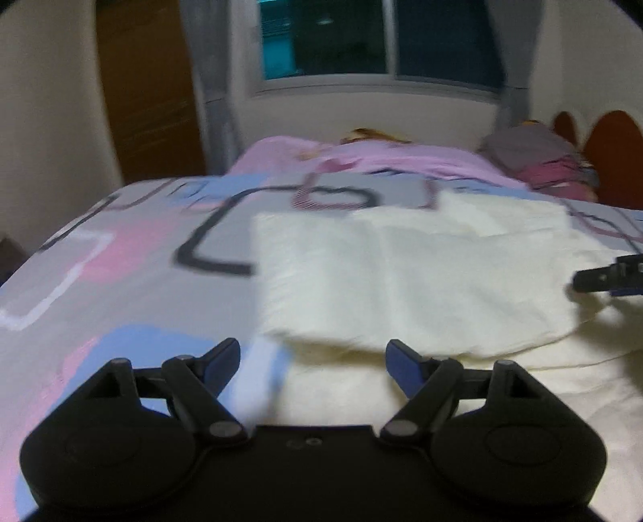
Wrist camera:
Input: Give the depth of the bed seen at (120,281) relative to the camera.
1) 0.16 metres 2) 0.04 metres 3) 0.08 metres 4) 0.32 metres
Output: 4
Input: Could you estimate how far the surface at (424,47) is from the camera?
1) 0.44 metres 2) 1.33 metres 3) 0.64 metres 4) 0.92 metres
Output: 2
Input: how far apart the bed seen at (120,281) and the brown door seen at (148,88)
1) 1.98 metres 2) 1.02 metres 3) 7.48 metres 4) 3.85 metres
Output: 1
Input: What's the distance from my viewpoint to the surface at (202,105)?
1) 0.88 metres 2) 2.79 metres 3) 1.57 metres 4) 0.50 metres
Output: 3
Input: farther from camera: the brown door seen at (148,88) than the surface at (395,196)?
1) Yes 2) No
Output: 1
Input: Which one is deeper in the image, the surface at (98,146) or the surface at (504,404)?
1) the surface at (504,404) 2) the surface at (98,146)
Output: 2
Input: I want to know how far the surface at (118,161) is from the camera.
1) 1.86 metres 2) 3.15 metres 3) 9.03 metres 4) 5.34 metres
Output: 1
